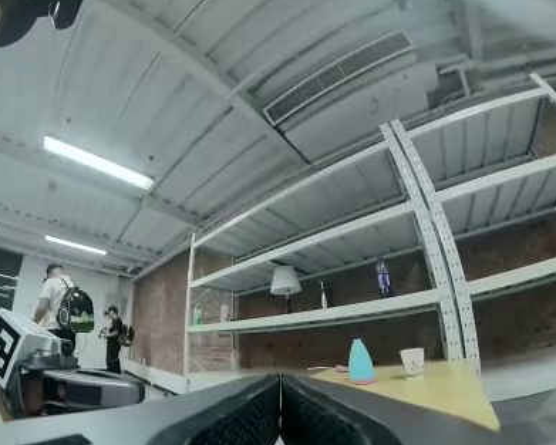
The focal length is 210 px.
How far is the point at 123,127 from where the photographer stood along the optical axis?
1.856 meters

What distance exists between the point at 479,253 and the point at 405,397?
1.245 metres

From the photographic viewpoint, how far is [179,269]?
3.402m

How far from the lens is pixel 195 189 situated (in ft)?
9.313

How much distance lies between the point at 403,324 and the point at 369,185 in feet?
3.181

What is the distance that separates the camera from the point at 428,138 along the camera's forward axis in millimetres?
1033

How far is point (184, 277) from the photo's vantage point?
3220 mm

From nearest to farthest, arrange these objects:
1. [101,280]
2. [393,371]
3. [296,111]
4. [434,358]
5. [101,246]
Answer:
[393,371], [434,358], [296,111], [101,246], [101,280]

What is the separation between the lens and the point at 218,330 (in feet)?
4.558

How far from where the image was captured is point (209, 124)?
2.038 meters

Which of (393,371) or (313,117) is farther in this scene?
(313,117)

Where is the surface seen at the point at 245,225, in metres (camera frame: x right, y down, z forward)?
(-0.267, 0.020, 1.760)

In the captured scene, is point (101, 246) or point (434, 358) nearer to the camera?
point (434, 358)

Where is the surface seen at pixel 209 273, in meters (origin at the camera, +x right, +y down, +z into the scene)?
(-0.930, 0.671, 2.777)

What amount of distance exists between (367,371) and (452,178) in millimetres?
1464

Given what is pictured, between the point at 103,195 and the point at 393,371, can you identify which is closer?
the point at 393,371

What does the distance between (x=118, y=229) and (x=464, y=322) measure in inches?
178.93

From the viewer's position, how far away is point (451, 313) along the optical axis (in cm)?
61.2

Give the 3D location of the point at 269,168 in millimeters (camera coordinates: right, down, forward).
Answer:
(-102, -649, 2601)

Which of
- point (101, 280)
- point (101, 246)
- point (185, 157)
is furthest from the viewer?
point (101, 280)

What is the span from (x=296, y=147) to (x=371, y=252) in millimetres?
1171

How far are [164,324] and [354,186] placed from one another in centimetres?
364.5

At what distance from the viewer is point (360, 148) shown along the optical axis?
1.899 metres
